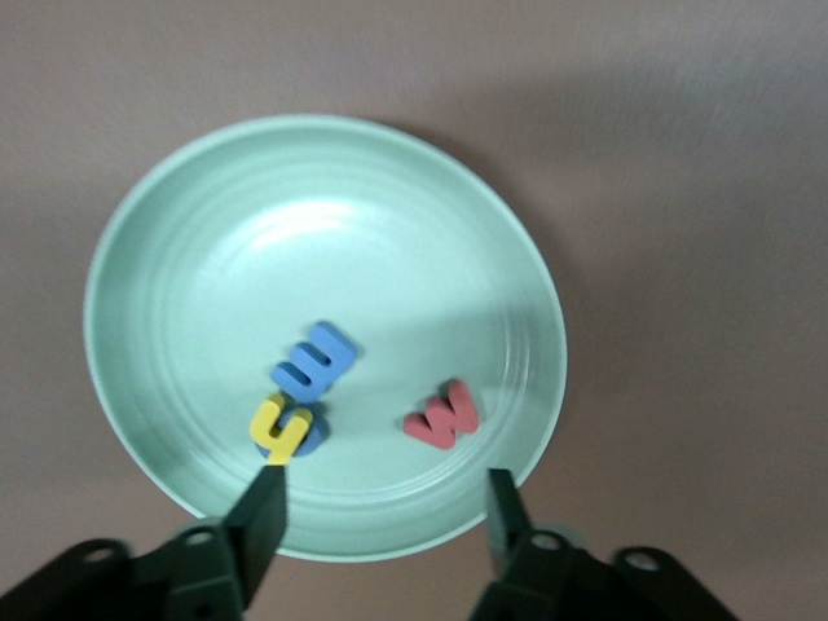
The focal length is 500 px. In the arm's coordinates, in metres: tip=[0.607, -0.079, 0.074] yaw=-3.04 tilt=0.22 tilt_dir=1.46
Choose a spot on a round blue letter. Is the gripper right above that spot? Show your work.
Round blue letter: at (308, 439)
Spot straight below the gripper: (403, 403)
Offset right in the picture ≈ -0.045 m
Offset up in the picture ≈ -0.018 m
Picture right, in the arm's axes = (cos(yaw), sin(yaw)) = (cos(-3.04), sin(-3.04)) = (-0.995, -0.101)
Picture up, in the arm's axes = (-sin(yaw), cos(yaw)) = (0.101, -0.995)
Move = offset right · picture right + offset up · picture up = -0.045 · (-0.995, -0.101) + (-0.018) · (0.101, -0.995) = (0.043, 0.022) m
Target = tip + move = (0.607, -0.079) + (0.043, 0.022) = (0.650, -0.057) m
Distance to move = √(0.043² + 0.022²) = 0.048 m
Lined up (within 0.02 m)? 0.048 ≥ 0.02, so no
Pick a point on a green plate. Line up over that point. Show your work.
Green plate: at (325, 233)
Spot straight below the gripper: (403, 403)
Offset right in the picture ≈ -0.031 m
Offset up in the picture ≈ 0.079 m
Picture right, in the arm's axes = (cos(yaw), sin(yaw)) = (cos(-3.04), sin(-3.04)) = (-0.995, -0.101)
Picture up, in the arm's axes = (-sin(yaw), cos(yaw)) = (0.101, -0.995)
Move = offset right · picture right + offset up · picture up = -0.031 · (-0.995, -0.101) + 0.079 · (0.101, -0.995) = (0.039, -0.075) m
Target = tip + move = (0.607, -0.079) + (0.039, -0.075) = (0.646, -0.154) m
Distance to move = √(0.039² + (-0.075)²) = 0.085 m
Lined up before the move (within 0.02 m)? 0.085 ≥ 0.02, so no
